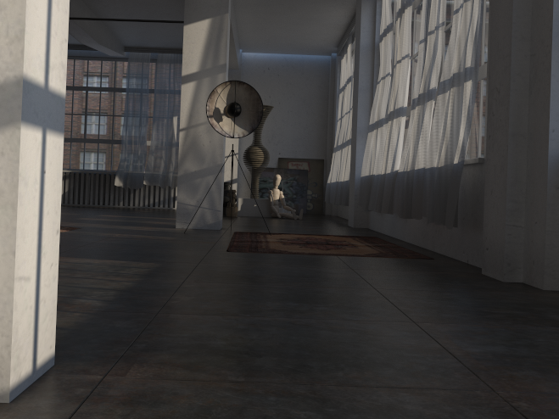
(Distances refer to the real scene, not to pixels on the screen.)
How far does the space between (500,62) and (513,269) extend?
1.42 m

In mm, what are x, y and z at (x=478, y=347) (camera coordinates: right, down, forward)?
(726, 501, 2769)

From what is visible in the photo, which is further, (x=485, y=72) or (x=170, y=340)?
(x=485, y=72)

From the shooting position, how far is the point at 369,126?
11.4 meters

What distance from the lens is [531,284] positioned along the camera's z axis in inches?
190

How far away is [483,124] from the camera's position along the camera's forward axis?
6365mm

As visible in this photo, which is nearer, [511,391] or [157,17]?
[511,391]

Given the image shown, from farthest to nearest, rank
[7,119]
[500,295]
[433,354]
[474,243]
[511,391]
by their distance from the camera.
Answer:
[474,243], [500,295], [433,354], [511,391], [7,119]

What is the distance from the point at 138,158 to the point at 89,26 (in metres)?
4.34

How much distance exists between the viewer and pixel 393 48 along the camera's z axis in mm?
10879

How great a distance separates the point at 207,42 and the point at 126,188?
9143 mm

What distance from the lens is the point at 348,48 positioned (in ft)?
50.8

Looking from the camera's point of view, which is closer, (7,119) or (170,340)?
(7,119)

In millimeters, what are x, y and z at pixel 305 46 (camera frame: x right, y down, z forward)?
(614, -3838, 17527)

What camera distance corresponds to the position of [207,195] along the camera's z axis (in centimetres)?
993

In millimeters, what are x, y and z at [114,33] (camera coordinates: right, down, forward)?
(-3747, -3984, 16804)

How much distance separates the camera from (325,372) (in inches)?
89.9

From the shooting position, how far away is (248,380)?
216cm

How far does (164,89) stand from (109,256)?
1332cm

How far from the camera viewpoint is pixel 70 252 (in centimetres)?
588

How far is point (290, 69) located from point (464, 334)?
1629 centimetres

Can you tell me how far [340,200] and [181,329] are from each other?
37.5ft

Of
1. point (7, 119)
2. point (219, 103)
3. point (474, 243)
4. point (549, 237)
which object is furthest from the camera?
point (219, 103)
